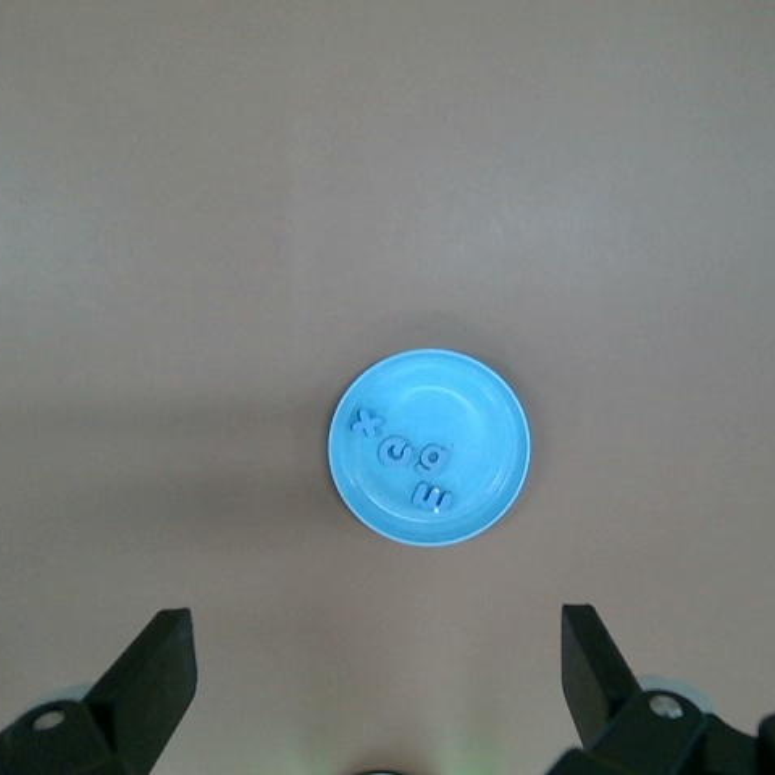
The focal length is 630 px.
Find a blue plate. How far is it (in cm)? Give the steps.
Location: (431, 428)
Endpoints: (328, 448), (530, 448)
Apparent size = 530 - 328 = 202 px
Real size ≈ 19.8 cm
Depth = focal length * real size / apparent size = 630 * 19.8 / 202 = 61.8 cm
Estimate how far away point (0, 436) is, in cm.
63.5
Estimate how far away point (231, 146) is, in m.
0.596
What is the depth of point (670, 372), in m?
0.628
